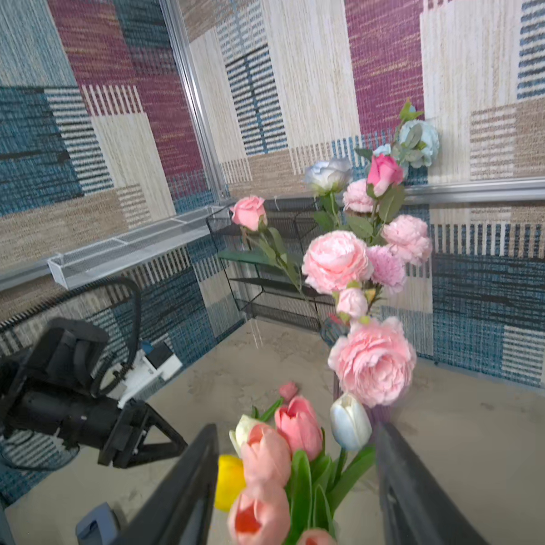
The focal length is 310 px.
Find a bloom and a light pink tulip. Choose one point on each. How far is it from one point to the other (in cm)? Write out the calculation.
Bloom: pixel (371, 358), depth ≈ 25.6 cm
Light pink tulip: pixel (298, 428), depth ≈ 22.9 cm
Offset across the image ≈ 7.4 cm
Depth offset = 25.6 - 22.9 = 2.7 cm
Distance = sqrt(offset across the image^2 + depth offset^2) = sqrt(7.4^2 + 2.7^2) = 7.9 cm
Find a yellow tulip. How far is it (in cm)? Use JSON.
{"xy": [231, 481], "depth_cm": 22.6}
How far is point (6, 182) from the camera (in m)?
0.613
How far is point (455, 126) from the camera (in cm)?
54.8
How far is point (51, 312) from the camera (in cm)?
69.1
